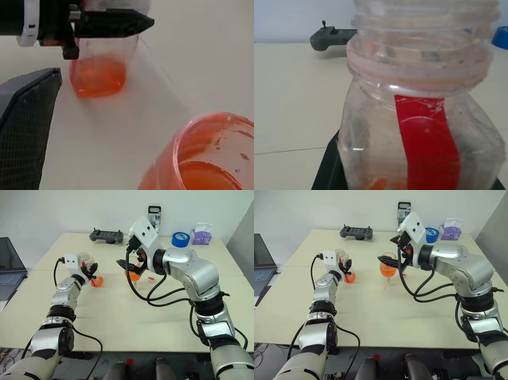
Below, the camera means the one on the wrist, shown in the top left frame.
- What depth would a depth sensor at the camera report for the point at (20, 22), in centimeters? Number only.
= 26.8
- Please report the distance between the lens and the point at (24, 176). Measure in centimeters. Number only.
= 8.0
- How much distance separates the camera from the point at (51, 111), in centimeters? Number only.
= 10.0
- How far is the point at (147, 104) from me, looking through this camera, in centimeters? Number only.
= 39.2
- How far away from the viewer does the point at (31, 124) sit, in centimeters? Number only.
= 8.3
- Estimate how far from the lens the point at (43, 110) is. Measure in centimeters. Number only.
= 9.2
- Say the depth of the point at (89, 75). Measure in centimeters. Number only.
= 35.7
